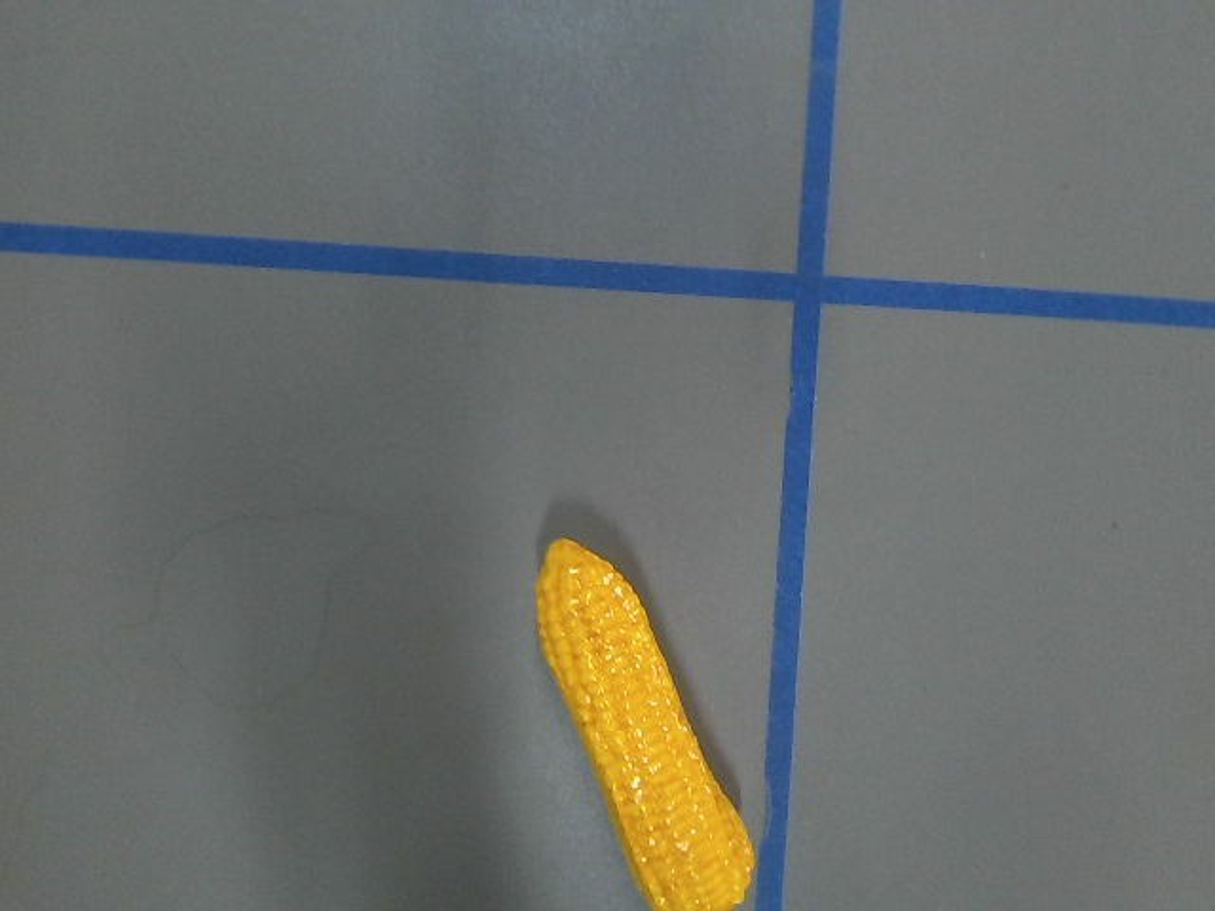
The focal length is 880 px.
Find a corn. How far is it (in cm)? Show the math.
Location: (642, 750)
Edges: (586, 750), (683, 708)
Size in pixels = √((683 − 586)² + (750 − 708)²) = 106 px
Physical size ≈ 3.6 cm
Distance from the camera = focal length × physical size ÷ size in pixels = 880 × 3.6 ÷ 106 = 29.9 cm
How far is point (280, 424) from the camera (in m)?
0.311
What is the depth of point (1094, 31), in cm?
31.9
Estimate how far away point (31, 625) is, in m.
0.311
